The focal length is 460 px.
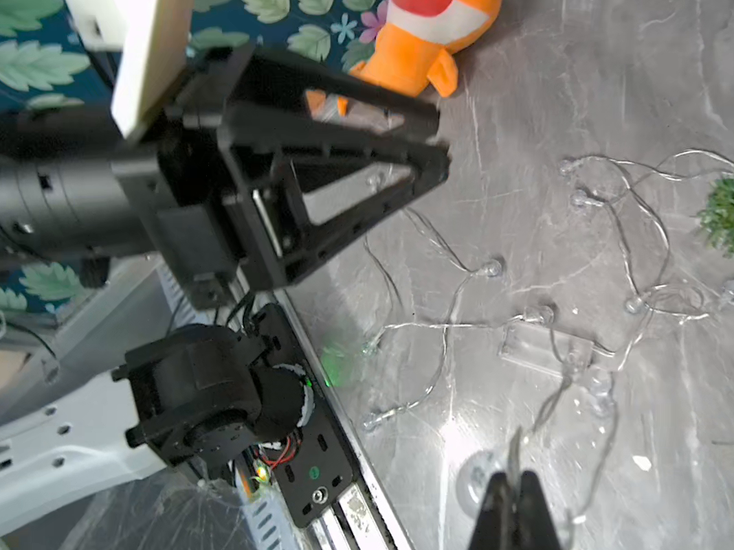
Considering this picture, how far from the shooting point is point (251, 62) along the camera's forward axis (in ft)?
0.664

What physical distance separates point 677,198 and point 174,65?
0.366 metres

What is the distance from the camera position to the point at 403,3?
44.9 centimetres

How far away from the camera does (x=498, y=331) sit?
40.9 centimetres

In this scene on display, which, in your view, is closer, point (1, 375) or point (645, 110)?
point (645, 110)

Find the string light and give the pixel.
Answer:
(641, 261)

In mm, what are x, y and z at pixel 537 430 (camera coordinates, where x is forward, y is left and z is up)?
(372, -142, -122)

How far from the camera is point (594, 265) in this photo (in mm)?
372

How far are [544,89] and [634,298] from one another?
8.75 inches

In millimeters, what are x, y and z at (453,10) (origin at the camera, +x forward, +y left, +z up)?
(430, -84, 241)

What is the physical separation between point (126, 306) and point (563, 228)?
1.794ft

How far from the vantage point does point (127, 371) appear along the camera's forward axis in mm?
403

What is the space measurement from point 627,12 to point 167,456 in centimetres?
53.9

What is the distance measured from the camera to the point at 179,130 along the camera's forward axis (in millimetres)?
184

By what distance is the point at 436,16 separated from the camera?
0.437 meters

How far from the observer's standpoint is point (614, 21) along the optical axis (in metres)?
0.410

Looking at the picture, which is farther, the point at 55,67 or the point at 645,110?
the point at 55,67
